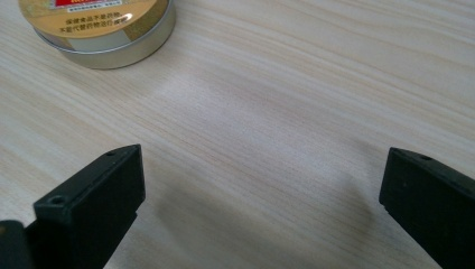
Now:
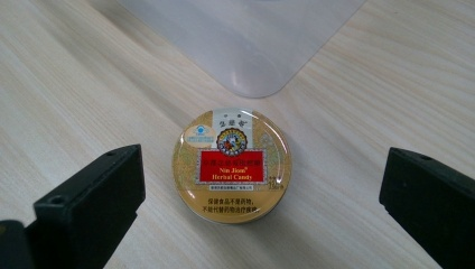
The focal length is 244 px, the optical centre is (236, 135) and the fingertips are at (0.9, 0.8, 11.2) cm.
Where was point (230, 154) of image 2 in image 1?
out of view
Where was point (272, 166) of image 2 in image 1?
out of view
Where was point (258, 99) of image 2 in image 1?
out of view
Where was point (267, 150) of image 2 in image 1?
out of view
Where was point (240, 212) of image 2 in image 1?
[106, 25]
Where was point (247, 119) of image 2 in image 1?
out of view
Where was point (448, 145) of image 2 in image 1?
out of view
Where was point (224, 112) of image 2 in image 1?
out of view
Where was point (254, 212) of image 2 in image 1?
[124, 22]
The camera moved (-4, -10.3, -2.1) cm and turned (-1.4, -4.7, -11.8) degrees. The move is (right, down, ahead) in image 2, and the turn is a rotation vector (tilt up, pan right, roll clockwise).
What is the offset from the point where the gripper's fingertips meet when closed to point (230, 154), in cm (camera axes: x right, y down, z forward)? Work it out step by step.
Same point in image 1: out of view, so can't triangulate
Estimated depth ≈ 14.3 cm
Right of the camera = (x - centre x) · depth / focal length = (230 - 236) · 14.3 / 244 = -0.4 cm
Down from the camera = (y - centre y) · depth / focal length = (154 - 135) · 14.3 / 244 = 1.1 cm
Offset = (right, down, depth) - fingertips = (-0.4, 1.1, 14.3) - (0.9, 0.8, 11.2) = (-1.3, 0.3, 3.1) cm
Between the fingers? no
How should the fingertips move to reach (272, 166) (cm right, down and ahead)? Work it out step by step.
Same point in image 1: out of view, so can't triangulate
Estimated depth ≈ 14.0 cm
Right of the camera = (x - centre x) · depth / focal length = (272 - 236) · 14.0 / 244 = 2.1 cm
Down from the camera = (y - centre y) · depth / focal length = (166 - 135) · 14.0 / 244 = 1.8 cm
Offset = (right, down, depth) - fingertips = (2.1, 1.8, 14.0) - (0.9, 0.8, 11.2) = (1.2, 1.0, 2.8) cm
Between the fingers? no
